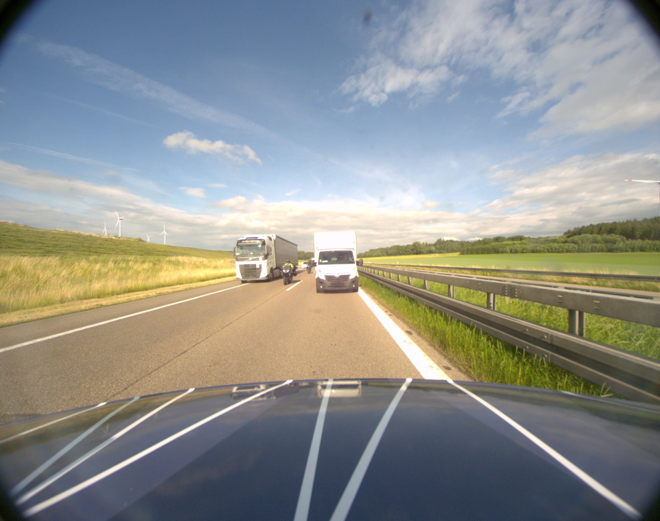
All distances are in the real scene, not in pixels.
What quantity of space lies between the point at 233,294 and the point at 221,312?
15.4ft

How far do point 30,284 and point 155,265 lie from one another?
1832cm

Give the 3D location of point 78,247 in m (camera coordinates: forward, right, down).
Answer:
(37.21, -40.62, -2.42)

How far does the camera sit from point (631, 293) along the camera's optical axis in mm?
11293

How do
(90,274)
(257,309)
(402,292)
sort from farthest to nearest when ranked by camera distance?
(90,274) > (257,309) > (402,292)

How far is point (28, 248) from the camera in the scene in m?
29.4

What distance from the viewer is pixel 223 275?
2614 centimetres

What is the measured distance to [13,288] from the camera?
41.7 feet

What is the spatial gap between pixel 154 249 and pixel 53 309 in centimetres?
6166

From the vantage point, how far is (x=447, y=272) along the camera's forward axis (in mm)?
29967

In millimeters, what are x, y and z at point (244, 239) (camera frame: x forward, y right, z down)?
(17933, -6739, -1826)

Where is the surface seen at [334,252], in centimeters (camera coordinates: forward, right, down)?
(1203, 18, -56)

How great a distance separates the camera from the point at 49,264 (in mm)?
21400

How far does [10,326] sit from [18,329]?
0.84 feet

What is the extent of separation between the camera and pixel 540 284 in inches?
597

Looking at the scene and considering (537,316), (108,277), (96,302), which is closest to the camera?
(537,316)

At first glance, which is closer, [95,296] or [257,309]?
[257,309]

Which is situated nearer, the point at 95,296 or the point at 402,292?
the point at 402,292

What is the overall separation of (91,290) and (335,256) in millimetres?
13887

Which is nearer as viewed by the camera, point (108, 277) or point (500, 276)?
point (108, 277)

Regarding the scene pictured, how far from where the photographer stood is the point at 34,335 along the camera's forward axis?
6.10 meters

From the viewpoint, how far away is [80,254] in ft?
107

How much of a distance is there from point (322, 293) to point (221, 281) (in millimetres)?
13956
